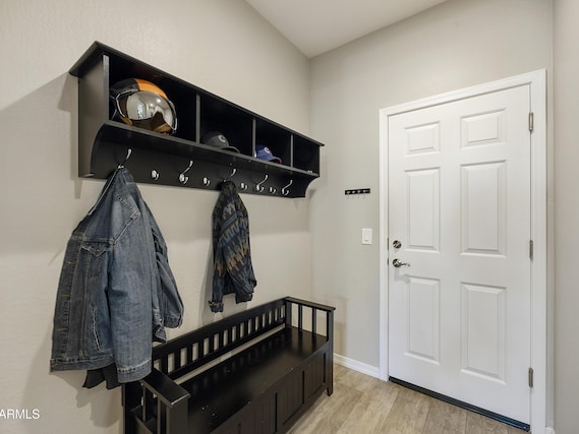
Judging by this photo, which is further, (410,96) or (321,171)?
(321,171)

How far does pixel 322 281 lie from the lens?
2.47 metres

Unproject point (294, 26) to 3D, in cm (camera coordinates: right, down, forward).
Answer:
(4, -155, 213)

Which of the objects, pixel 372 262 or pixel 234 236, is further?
pixel 372 262

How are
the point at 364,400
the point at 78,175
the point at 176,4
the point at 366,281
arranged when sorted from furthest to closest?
the point at 366,281, the point at 364,400, the point at 176,4, the point at 78,175

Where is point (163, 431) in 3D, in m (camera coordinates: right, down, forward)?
(-0.49, 0.84, 1.03)

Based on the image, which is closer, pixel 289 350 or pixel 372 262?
pixel 289 350

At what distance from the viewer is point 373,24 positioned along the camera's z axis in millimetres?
2087

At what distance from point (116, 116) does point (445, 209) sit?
202cm

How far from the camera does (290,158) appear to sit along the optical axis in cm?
187

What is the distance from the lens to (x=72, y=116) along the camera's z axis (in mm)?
1099

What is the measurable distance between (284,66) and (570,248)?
7.39 ft

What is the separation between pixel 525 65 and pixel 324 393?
8.48ft

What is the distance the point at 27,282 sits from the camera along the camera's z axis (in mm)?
997

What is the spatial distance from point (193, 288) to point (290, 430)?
1072 millimetres

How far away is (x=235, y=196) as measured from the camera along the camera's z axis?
5.38 ft

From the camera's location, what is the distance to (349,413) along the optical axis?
1.76 m

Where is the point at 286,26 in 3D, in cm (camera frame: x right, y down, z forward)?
(-2, -155, 213)

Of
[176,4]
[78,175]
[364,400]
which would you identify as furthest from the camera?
[364,400]

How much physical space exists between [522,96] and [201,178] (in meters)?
2.04

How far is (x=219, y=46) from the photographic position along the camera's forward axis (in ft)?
5.58

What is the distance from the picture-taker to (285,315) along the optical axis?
213 centimetres

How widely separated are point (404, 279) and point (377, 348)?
65 cm
